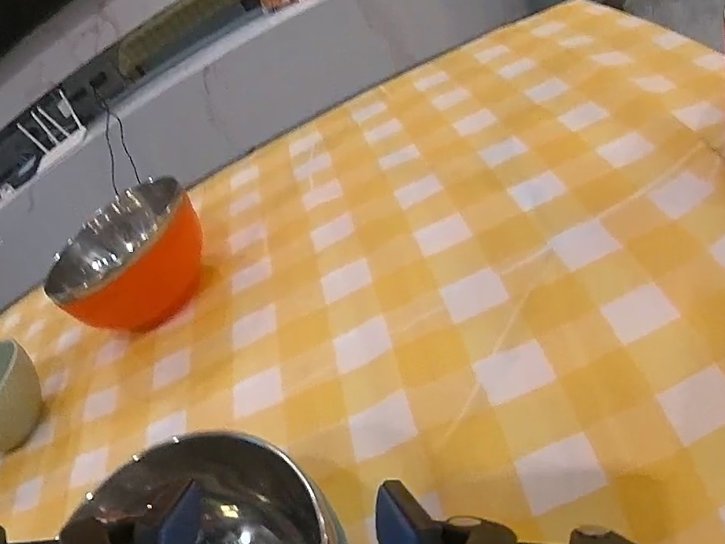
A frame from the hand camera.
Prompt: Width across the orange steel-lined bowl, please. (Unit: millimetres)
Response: 107

